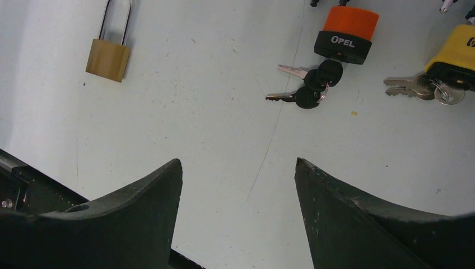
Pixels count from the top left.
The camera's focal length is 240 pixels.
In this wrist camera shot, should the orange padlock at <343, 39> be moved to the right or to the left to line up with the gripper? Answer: left
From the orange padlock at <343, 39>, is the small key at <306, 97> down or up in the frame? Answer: down
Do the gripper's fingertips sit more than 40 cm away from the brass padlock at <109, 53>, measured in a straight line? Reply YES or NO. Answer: NO
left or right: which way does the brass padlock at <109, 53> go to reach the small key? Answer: right
